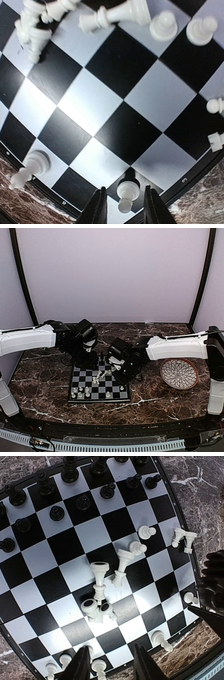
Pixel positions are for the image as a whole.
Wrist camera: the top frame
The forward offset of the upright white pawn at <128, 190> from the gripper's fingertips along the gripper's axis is 0.6 in.
